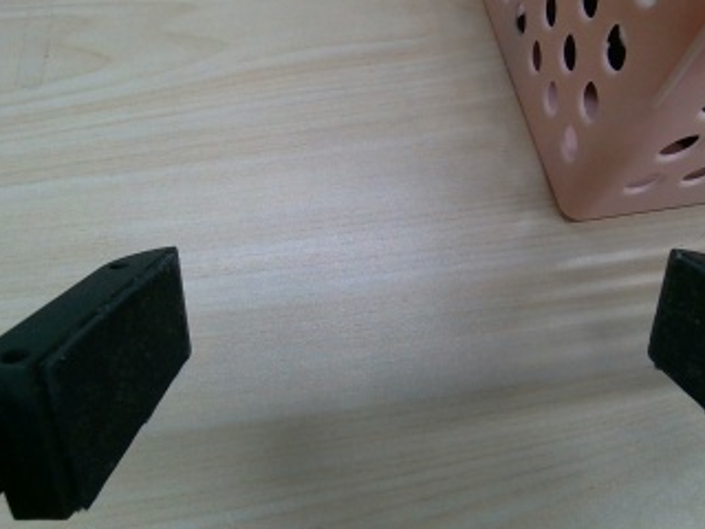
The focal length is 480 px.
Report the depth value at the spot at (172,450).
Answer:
124 mm
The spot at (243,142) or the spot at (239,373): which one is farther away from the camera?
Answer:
the spot at (243,142)
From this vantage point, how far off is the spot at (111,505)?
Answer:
120 mm
